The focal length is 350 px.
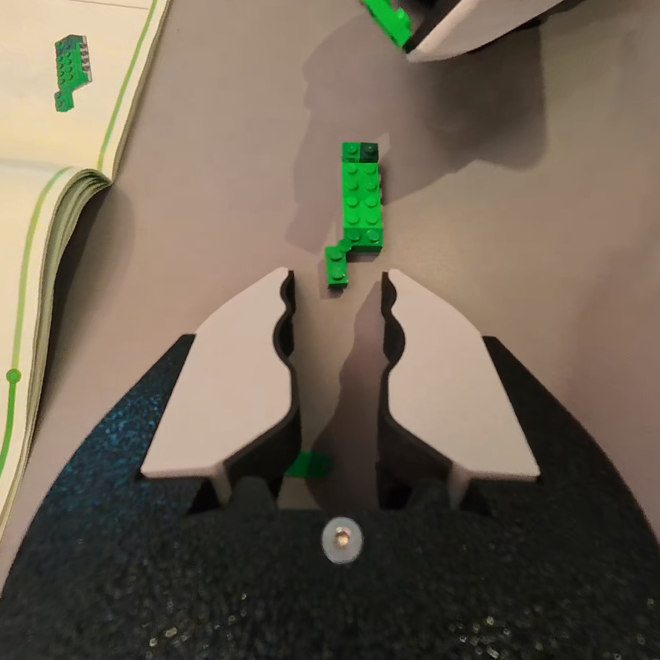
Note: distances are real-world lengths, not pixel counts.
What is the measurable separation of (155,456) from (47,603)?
0.02 meters

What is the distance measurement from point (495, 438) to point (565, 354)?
0.10 metres

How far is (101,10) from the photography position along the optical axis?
16.6 cm

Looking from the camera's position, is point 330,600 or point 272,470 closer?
point 330,600

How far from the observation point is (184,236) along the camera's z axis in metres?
0.15

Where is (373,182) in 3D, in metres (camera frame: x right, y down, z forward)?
(0.019, -0.063, 0.141)

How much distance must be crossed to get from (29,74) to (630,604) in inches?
10.38

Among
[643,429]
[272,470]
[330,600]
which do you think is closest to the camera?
[330,600]

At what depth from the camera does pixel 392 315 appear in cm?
10.1

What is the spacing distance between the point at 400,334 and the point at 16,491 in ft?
0.46

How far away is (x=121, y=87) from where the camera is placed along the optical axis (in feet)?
0.52

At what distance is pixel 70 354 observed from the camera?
5.41 inches

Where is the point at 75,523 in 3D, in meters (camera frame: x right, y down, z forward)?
(-0.040, 0.030, 0.059)

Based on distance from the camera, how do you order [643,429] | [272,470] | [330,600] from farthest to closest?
[643,429] → [272,470] → [330,600]

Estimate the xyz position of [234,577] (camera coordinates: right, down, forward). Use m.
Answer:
(-0.012, 0.032, 0.050)

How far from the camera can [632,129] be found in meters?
0.17

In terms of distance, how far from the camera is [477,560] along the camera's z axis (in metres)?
0.05

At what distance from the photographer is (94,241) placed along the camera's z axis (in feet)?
0.48

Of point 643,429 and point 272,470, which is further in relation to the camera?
point 643,429

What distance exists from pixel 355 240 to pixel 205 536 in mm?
110

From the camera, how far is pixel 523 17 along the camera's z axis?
97 millimetres
